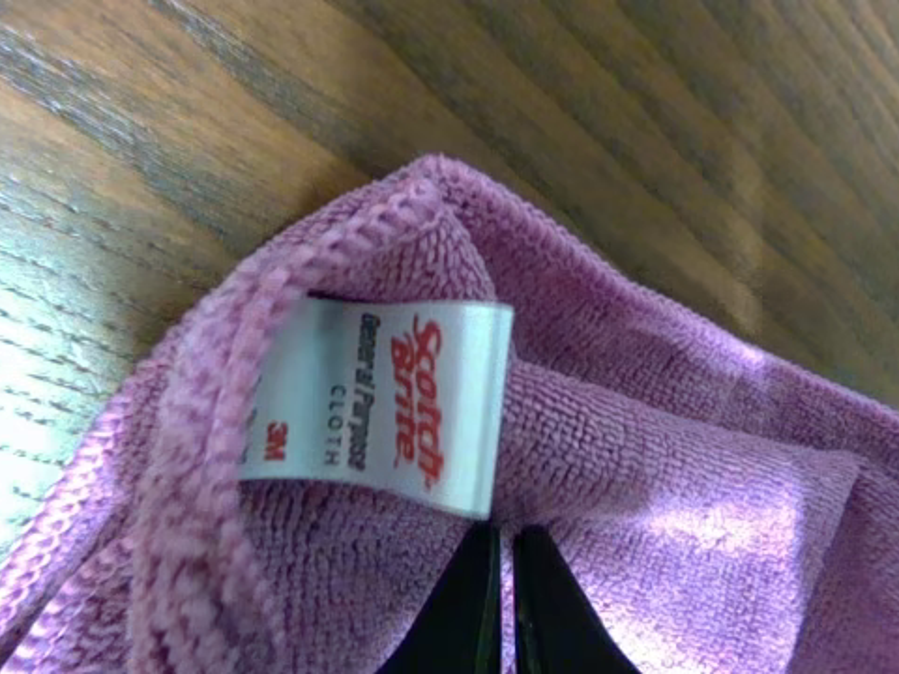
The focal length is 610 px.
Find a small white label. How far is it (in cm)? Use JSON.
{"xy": [383, 375], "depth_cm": 8.3}
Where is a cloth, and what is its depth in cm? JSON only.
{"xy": [795, 536], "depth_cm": 13.1}
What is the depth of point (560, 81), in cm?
10.1
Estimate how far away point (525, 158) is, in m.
0.102
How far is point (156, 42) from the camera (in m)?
0.077
